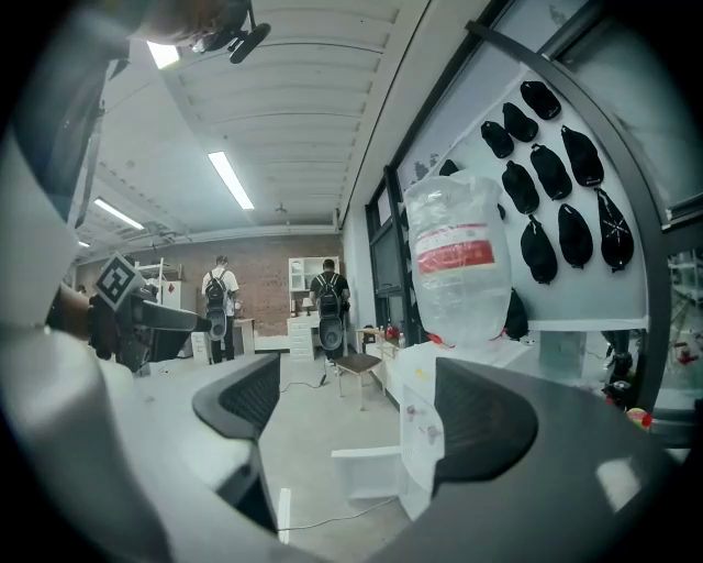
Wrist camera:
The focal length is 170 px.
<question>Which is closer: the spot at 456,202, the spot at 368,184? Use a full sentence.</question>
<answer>For the spot at 456,202 versus the spot at 368,184, closer to the camera is the spot at 456,202.</answer>
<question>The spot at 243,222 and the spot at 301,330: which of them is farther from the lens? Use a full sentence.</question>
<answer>Between the spot at 243,222 and the spot at 301,330, the one lying at greater depth is the spot at 243,222.</answer>
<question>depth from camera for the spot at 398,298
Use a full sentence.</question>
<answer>From where the picture was taken, the spot at 398,298 is about 2.17 m away.</answer>
